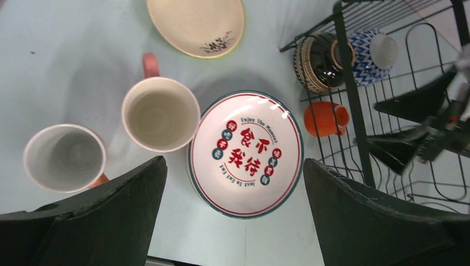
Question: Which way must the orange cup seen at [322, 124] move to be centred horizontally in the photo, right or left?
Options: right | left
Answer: left

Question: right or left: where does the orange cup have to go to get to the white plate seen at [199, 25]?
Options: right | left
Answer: left

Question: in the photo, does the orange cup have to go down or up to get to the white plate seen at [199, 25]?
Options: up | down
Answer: up

